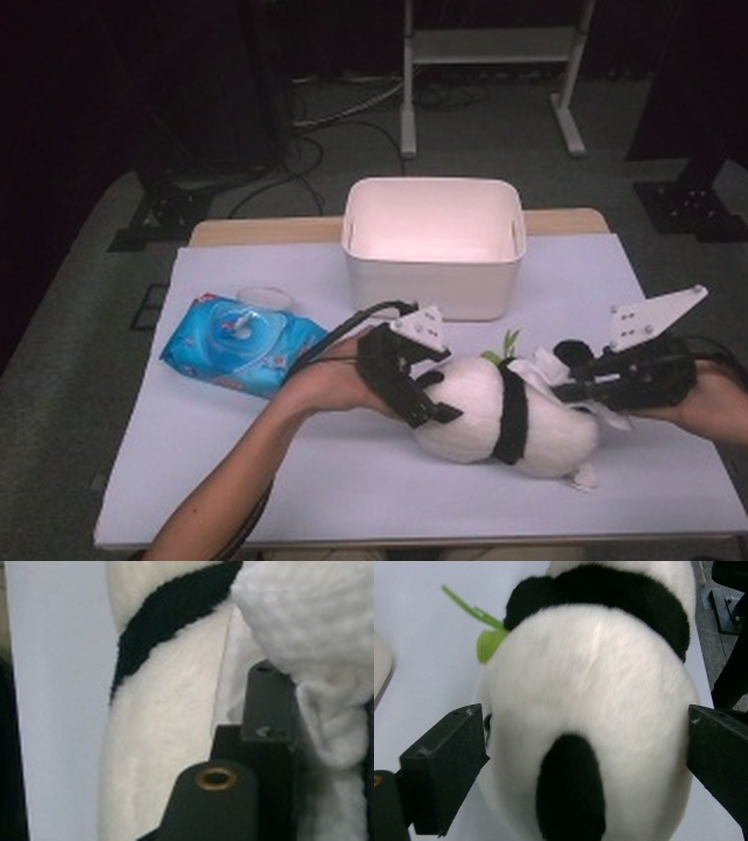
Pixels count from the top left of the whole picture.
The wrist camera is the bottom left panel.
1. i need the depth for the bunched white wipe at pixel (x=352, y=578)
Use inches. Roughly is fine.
3 in
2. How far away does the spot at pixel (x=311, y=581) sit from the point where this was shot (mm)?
83 mm
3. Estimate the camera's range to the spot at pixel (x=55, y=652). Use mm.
289 mm
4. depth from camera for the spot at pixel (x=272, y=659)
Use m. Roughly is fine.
0.09 m
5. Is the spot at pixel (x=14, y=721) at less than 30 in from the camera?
Yes
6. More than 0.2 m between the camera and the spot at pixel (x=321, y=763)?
No
